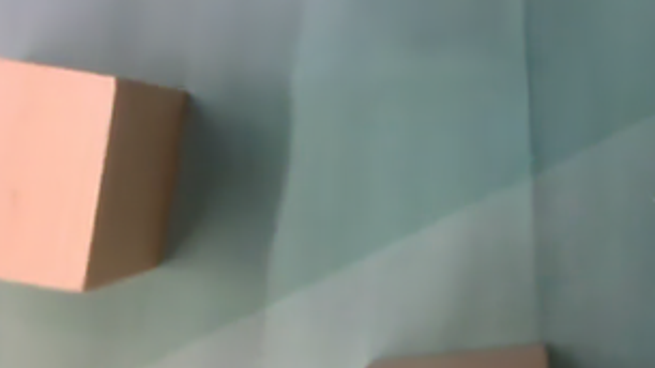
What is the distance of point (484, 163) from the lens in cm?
31.3

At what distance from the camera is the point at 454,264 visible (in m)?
0.316

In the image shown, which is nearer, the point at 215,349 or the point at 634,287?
the point at 634,287

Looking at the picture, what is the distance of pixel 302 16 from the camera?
12.68 inches

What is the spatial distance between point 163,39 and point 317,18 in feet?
0.170

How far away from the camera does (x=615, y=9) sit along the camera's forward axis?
1.000 ft

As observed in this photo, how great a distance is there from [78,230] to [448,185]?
0.115 metres

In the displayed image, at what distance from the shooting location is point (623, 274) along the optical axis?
12.08 inches

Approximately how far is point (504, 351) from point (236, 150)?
11.0 cm

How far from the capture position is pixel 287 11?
0.323 m

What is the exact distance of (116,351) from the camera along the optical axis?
33.6cm

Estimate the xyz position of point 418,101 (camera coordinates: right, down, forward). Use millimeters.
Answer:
(30, -27, 317)

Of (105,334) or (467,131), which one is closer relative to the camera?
(467,131)

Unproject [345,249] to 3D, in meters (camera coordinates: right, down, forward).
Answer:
(0.006, 0.022, 0.322)

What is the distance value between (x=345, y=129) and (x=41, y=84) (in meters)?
0.095

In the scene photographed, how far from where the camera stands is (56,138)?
0.275m

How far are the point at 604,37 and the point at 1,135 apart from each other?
18.3 cm

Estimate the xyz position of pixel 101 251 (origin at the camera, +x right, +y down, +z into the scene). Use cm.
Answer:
(-6.3, 1.9, 28.3)

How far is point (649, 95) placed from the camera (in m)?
0.304

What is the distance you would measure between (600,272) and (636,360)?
0.031 meters
